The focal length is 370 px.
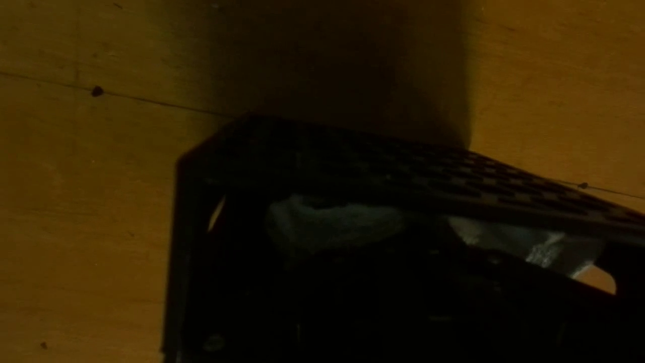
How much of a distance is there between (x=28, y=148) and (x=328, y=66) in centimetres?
17.0

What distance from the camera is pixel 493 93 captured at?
0.215m

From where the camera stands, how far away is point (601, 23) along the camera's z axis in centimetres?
20.8

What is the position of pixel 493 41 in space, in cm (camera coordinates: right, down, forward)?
(9.4, -7.9, 20.6)

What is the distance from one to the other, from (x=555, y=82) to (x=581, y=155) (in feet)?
0.164

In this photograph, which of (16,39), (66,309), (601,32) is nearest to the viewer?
(16,39)

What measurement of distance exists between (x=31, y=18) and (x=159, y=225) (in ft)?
0.403

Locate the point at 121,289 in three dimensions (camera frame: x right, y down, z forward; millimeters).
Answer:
(-126, 66, 231)

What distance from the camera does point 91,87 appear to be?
19.6 centimetres

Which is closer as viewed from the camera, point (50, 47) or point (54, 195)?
point (50, 47)

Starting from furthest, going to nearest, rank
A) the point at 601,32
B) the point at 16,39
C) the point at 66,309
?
1. the point at 66,309
2. the point at 601,32
3. the point at 16,39

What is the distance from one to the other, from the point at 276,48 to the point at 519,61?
13.7 cm

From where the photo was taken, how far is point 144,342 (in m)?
0.242

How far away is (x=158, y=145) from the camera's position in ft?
0.680

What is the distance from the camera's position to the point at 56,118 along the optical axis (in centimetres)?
19.9

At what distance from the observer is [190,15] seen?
7.50 inches

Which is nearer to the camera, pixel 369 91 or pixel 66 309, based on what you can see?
pixel 369 91

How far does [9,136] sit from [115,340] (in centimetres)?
13.8

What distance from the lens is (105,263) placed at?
0.738ft

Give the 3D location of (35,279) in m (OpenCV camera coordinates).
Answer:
(-0.175, 0.058, 0.224)

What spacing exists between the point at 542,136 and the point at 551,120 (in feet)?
0.034

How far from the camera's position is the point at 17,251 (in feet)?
0.716
